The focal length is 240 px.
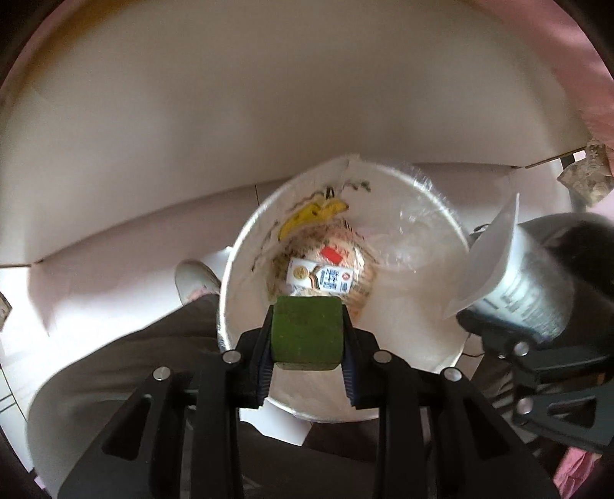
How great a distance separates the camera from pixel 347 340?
85mm

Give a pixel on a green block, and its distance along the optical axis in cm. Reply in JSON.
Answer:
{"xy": [306, 332], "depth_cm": 8.8}

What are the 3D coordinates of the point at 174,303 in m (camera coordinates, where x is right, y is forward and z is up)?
(-0.281, 0.421, -0.099)

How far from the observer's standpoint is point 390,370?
0.066 meters

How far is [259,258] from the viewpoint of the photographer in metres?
0.272

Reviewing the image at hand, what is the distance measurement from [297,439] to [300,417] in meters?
0.436

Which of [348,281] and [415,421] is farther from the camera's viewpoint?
[348,281]

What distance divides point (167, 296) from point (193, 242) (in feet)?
0.427

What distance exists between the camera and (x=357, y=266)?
1.501 feet

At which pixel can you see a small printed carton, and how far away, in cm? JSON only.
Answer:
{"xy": [321, 278], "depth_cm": 44.7}

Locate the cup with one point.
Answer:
(514, 276)

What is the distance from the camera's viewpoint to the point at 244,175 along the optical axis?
35.2 centimetres

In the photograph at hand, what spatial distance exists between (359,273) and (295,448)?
34.9cm

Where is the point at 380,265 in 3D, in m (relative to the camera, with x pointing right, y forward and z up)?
(0.124, 0.405, -0.019)

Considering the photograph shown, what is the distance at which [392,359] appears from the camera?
0.234 ft

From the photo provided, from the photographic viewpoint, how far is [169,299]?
0.420 m

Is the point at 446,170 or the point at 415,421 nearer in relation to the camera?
the point at 415,421

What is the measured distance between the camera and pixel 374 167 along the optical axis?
18.6 centimetres

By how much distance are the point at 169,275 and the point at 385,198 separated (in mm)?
428

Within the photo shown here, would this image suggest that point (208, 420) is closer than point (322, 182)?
Yes

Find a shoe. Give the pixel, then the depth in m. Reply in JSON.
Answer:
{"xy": [196, 278], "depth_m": 0.399}

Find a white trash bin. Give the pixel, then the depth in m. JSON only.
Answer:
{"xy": [407, 334], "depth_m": 0.289}
